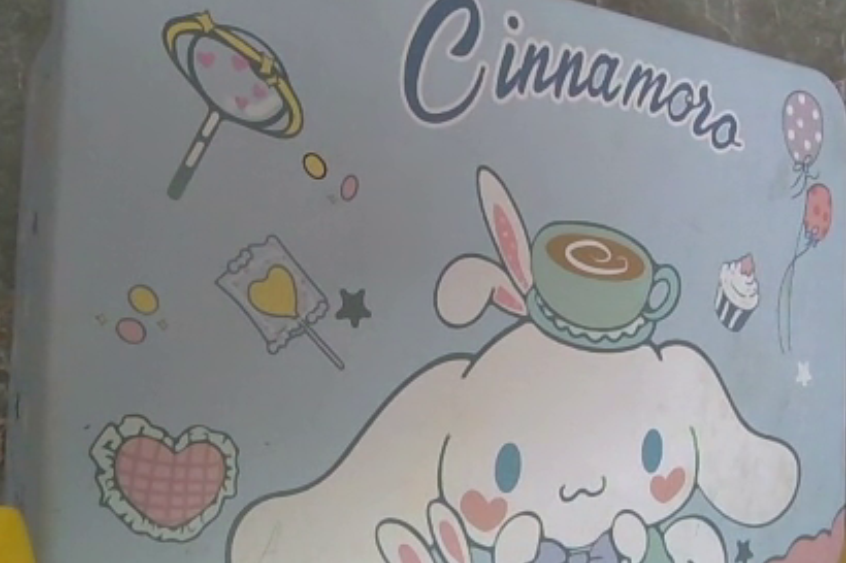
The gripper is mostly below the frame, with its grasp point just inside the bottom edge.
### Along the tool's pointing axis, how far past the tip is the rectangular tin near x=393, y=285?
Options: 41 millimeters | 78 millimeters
41 millimeters

